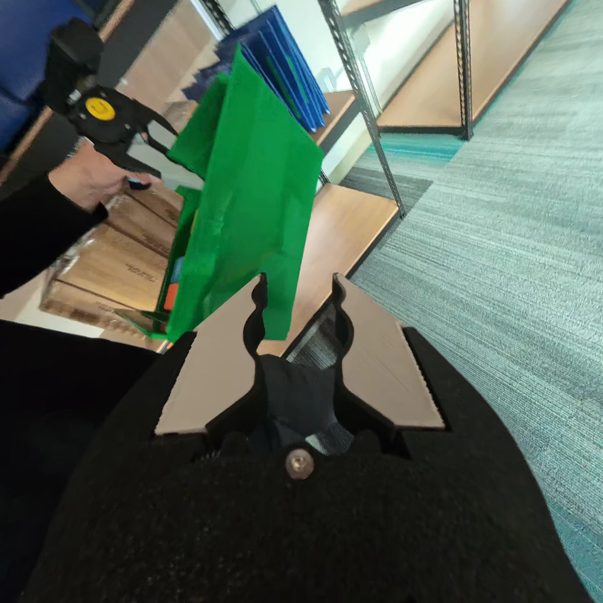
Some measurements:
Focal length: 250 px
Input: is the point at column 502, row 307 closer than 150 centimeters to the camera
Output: yes
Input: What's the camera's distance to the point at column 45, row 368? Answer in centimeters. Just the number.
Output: 22.2
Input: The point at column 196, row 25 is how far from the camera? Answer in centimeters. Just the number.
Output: 102.4
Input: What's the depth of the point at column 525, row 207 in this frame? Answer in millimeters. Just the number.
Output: 1050
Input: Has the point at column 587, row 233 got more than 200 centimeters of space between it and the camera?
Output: no
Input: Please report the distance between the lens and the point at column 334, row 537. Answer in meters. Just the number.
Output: 0.042
